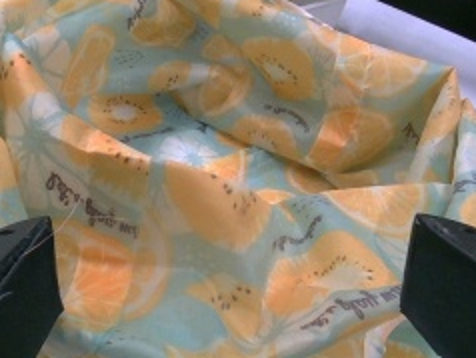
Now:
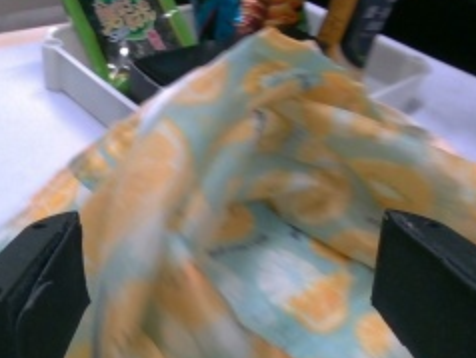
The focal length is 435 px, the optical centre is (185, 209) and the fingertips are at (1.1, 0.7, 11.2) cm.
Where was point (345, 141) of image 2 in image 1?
[234, 21]
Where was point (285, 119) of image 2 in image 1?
[180, 8]
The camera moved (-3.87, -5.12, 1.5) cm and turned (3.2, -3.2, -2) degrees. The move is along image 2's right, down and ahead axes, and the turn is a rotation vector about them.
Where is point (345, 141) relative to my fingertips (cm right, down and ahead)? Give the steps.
In image 1: (234, 21)
Lens distortion: small
With the camera's turn undone = (234, 21) rotated by (-3.2, 3.2, 2) degrees = (263, 50)
Shift in y = 50 - 141 = -91 px
Pixels from centre = 50 - 209 = -159 px
Depth = (focal length * move down - pixels from centre * move ahead) / shift = (435 * (-5.12) - (-159) * 1.5) / (-91) = (-2227.2 - (-238.5)) / (-91) = -1988.7 / (-91) = 21.9 cm
Right of the camera = (x - centre x) * depth / focal length = (345 - 185) * 21.9 / 435 = 8.1 cm
Down from the camera = (y - centre y) * depth / focal length = (141 - 209) * 21.9 / 435 = -3.4 cm
Offset = (right, down, depth) - fingertips = (8.1, -3.4, 21.9) - (1.1, 0.7, 11.2) = (7.0, -4.1, 10.7) cm
Between the fingers? no
